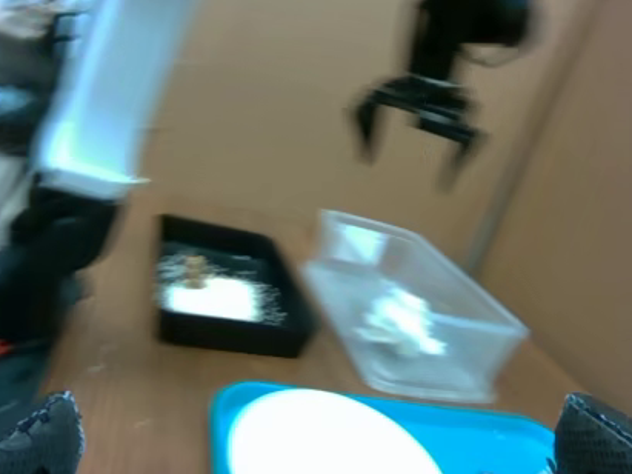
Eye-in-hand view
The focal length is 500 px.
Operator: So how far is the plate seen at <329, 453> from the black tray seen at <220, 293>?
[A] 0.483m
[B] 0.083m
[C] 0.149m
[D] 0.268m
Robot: D
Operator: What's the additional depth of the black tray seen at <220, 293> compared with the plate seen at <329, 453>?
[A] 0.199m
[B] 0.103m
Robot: A
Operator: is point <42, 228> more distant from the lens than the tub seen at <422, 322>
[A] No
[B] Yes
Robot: A
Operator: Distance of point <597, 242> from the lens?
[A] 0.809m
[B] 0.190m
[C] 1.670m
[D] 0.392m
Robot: A
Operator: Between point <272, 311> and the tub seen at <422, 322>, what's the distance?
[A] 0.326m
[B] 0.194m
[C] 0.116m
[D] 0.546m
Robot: B
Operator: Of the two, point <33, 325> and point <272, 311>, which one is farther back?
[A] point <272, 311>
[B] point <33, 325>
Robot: A
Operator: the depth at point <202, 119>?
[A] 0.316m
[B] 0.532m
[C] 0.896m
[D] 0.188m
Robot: C
